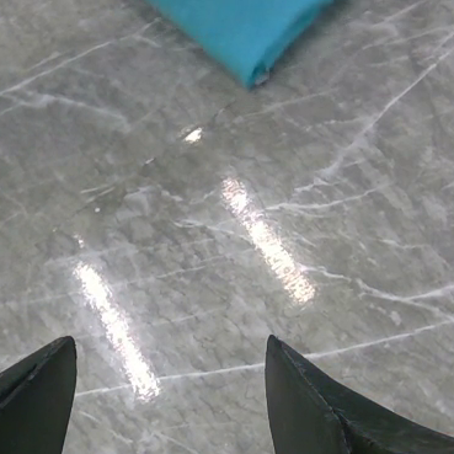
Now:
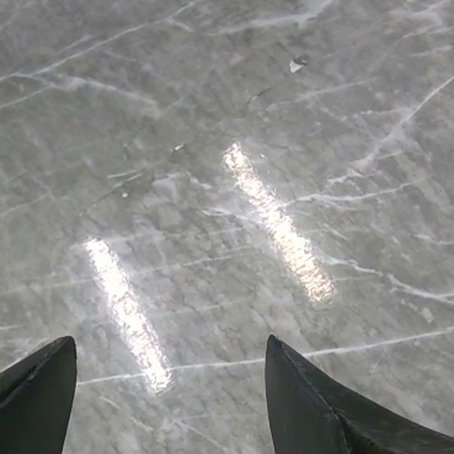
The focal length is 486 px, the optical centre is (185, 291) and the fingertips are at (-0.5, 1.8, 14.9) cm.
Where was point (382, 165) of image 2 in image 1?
[346, 173]
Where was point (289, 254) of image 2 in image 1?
[260, 262]
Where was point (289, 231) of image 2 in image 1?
[259, 240]
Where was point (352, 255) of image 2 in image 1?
[321, 261]
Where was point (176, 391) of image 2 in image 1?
[154, 403]
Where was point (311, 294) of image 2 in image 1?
[283, 302]
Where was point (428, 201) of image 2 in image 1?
[392, 206]
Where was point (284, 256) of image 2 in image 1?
[256, 265]
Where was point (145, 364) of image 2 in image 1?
[123, 377]
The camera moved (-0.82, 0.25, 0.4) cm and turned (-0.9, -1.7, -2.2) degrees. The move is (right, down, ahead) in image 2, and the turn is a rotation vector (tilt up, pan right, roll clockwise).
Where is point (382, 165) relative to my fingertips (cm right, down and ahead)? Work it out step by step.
Match in image 1: (346, 173)
Lens distortion: small
Without the rotation = (346, 173) rotated by (0.9, 1.7, 2.2) degrees = (367, 170)
Shift in x = 367 − 382 = -15 px
Pixels from centre = 367 − 185 = 182 px
Depth = (focal length × move right − pixels from centre × move ahead) / shift = (486 × (-0.82) − 182 × 0.4) / (-15) = (-398.52 − 72.8) / (-15) = -471.32 / (-15) = 31.4 cm
Right of the camera = (x − centre x) × depth / focal length = (382 − 185) × 31.4 / 486 = 12.7 cm
Down from the camera = (y − centre y) × depth / focal length = (165 − 291) × 31.4 / 486 = -8.1 cm
From the fingertips = (right, down, depth) − fingertips = (12.7, -8.1, 31.4) − (-0.5, 1.8, 14.9) = (13.2, -9.9, 16.5) cm
Is that point where the fingertips would close? no
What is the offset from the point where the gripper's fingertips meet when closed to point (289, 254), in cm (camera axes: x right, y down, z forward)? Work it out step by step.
Match in image 1: (260, 262)
Lens distortion: small
Without the rotation = (260, 262) rotated by (0.9, 1.7, 2.2) degrees = (276, 257)
Shift in x = 276 − 289 = -13 px
Pixels from centre = 276 − 185 = 91 px
Depth = (focal length × move right − pixels from centre × move ahead) / shift = (486 × (-0.82) − 91 × 0.4) / (-13) = (-398.52 − 36.4) / (-13) = -434.92 / (-13) = 33.5 cm
Right of the camera = (x − centre x) × depth / focal length = (289 − 185) × 33.5 / 486 = 7.2 cm
Down from the camera = (y − centre y) × depth / focal length = (254 − 291) × 33.5 / 486 = -2.6 cm
From the fingertips = (right, down, depth) − fingertips = (7.2, -2.6, 33.5) − (-0.5, 1.8, 14.9) = (7.7, -4.4, 18.6) cm
Is that point where the fingertips would close? no
